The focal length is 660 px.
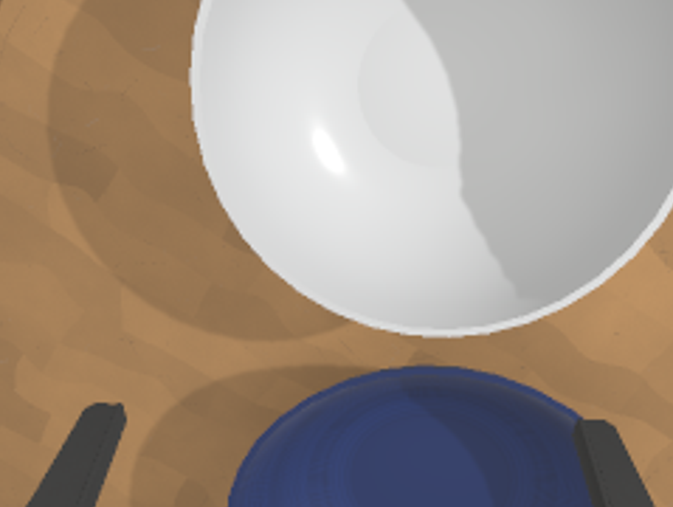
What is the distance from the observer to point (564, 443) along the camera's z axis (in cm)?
28.4

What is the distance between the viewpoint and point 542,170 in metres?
0.26

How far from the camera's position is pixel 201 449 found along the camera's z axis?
1.099ft

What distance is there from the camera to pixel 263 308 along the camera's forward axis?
0.30 meters

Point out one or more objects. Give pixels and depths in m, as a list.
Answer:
- bowl [454, 66]: 0.253 m

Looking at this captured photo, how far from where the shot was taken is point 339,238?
0.844 feet

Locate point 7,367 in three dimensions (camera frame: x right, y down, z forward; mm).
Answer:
(-162, 57, 331)

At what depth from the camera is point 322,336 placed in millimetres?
304

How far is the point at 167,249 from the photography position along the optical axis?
0.979 feet

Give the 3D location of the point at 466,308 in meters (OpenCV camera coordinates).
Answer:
(0.048, 0.021, 0.240)

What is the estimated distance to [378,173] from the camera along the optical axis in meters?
0.27
